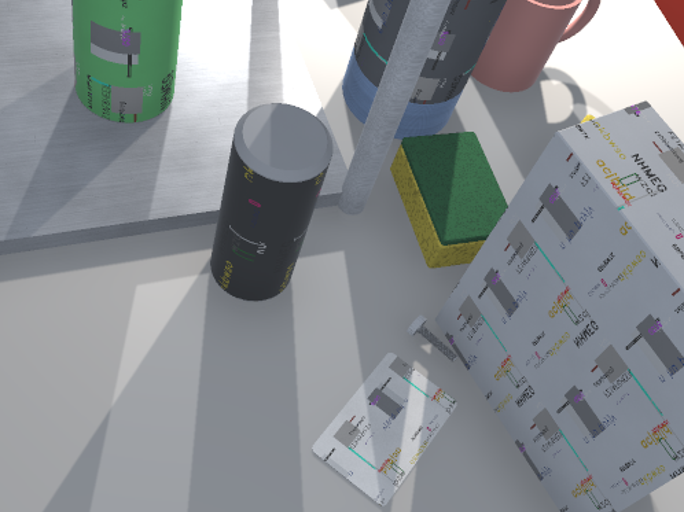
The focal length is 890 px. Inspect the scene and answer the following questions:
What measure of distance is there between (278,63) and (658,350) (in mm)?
362

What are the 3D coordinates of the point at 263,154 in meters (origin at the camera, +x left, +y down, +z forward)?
(0.040, -0.052, 0.455)

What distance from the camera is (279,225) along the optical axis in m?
0.49

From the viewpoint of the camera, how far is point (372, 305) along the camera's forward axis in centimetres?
58.0

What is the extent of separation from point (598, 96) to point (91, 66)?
41.4cm

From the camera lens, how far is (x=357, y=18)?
72.5cm

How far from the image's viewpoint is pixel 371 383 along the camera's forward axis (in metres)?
0.55

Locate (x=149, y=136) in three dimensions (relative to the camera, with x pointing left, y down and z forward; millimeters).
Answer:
(129, -80, 594)

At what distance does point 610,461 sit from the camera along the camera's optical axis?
18.65 inches

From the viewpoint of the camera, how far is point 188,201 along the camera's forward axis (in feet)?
1.88

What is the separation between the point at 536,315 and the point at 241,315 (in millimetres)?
183

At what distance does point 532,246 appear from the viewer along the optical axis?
0.47 metres

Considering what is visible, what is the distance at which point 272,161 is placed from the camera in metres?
0.45

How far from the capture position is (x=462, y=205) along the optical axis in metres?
0.60

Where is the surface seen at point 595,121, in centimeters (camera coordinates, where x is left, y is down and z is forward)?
(-12.5, -6.6, 43.7)
